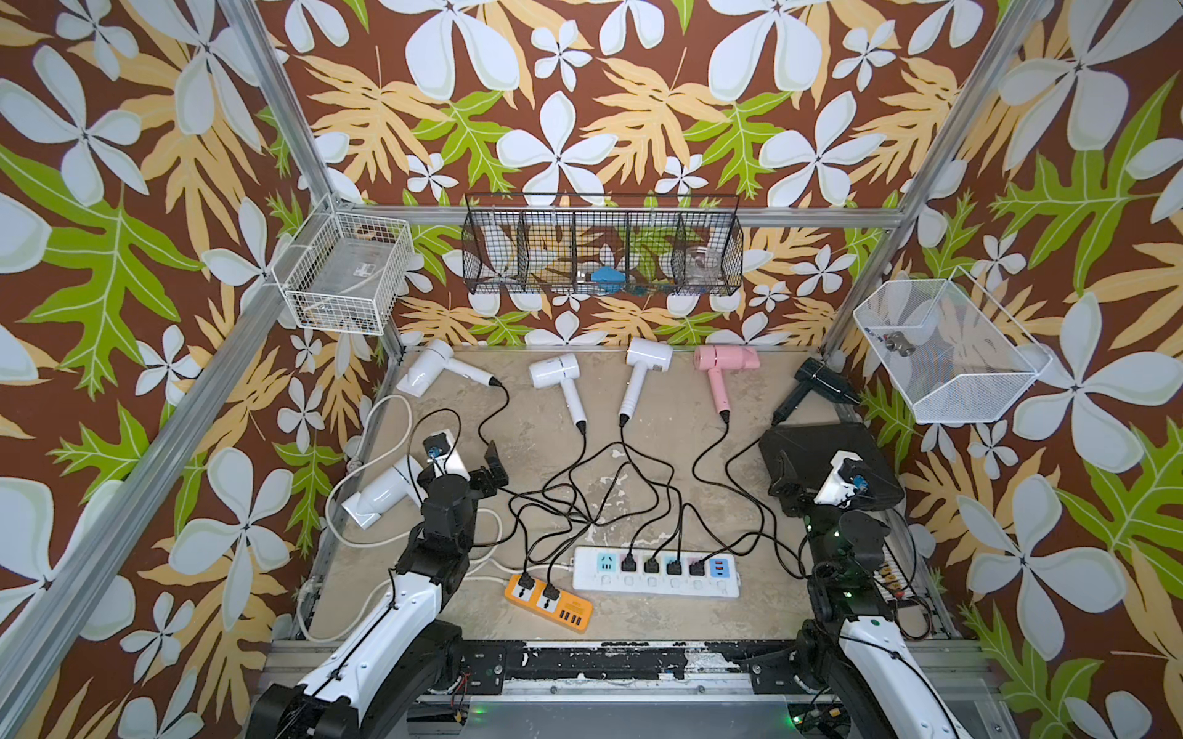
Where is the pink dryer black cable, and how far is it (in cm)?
(674, 568), 81.4 cm
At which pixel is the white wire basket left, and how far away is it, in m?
(335, 271), 0.871 m
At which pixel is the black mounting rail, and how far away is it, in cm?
(771, 667), 74.9 cm
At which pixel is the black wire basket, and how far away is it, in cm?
(523, 244), 98.3 cm
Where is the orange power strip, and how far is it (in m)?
(565, 609), 0.792 m
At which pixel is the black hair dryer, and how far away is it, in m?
(825, 380), 1.115 m
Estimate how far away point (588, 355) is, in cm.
122.8
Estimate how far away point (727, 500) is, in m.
0.954
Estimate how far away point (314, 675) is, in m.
0.445
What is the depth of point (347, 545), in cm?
88.9
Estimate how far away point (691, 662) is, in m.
0.770
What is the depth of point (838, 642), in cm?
60.9
